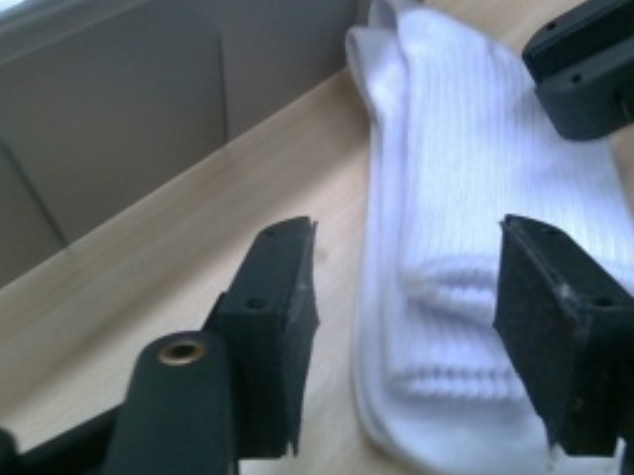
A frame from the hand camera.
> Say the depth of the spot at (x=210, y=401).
About 2.4 inches.
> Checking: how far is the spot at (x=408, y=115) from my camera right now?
Approximately 6.5 inches.
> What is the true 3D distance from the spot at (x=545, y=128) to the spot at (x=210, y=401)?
I get 5.5 inches.
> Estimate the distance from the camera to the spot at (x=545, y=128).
It's roughly 6.4 inches from the lens.
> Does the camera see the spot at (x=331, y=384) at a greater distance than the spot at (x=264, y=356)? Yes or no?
Yes.
